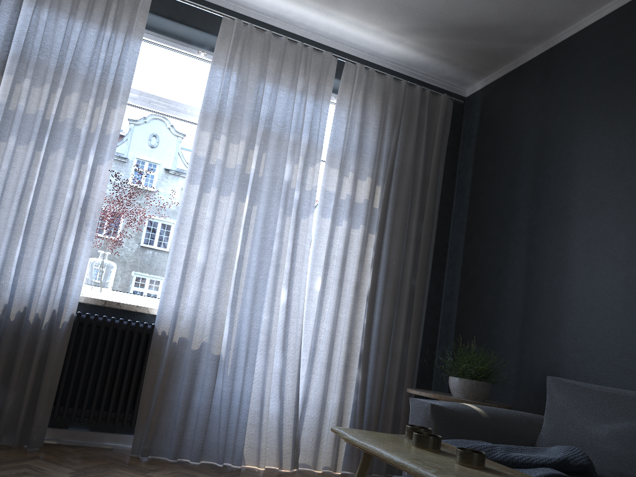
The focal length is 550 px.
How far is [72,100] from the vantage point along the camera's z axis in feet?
10.5

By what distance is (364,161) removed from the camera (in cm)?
384

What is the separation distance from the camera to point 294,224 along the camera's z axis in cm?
362

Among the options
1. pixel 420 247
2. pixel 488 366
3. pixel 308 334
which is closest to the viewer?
pixel 488 366

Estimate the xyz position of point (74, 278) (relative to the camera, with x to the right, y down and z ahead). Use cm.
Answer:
(-136, 17, 307)

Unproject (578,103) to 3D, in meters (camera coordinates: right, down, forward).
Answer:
(1.58, -0.87, 3.33)

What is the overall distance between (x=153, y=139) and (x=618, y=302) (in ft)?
9.78

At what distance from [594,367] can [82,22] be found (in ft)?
11.4

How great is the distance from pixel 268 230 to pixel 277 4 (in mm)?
1576

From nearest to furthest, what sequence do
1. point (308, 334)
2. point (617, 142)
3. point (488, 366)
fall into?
point (617, 142), point (488, 366), point (308, 334)

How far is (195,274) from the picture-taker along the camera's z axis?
336 cm

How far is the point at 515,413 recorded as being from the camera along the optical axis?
8.99ft

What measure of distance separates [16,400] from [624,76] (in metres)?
3.74

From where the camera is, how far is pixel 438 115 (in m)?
4.13

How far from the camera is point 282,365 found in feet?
11.2

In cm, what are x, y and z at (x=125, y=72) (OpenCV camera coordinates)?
(-116, -105, 332)

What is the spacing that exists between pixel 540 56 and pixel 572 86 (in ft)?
1.54

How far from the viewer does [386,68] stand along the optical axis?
426cm

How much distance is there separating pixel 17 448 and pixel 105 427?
1.59 ft

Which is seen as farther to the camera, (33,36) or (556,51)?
(556,51)

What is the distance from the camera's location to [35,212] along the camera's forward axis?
3.03 m
